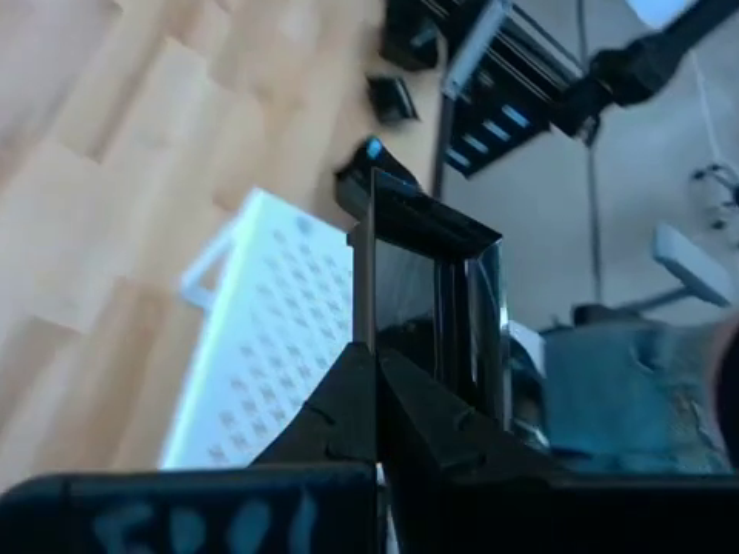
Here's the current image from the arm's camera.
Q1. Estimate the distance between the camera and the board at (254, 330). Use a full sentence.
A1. Relative to the camera, the board at (254, 330) sits at a depth of 9.3 inches.

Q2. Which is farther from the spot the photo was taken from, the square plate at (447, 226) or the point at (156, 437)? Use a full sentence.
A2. Comparing the square plate at (447, 226) with the point at (156, 437), the object at greater depth is the point at (156, 437).

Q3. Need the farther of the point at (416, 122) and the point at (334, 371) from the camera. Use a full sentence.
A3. As for the point at (416, 122) and the point at (334, 371), the farther away is the point at (416, 122).

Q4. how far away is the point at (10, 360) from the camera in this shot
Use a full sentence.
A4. The scene depth at the point at (10, 360) is 11.7 inches.

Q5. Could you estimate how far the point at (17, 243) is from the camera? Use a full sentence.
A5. Relative to the camera, the point at (17, 243) sits at a depth of 12.6 inches.

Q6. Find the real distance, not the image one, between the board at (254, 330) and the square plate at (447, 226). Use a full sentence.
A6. The 3D distance between the board at (254, 330) and the square plate at (447, 226) comes to 5.0 inches.

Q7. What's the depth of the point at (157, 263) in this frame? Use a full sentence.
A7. The distance from the camera to the point at (157, 263) is 14.7 inches.

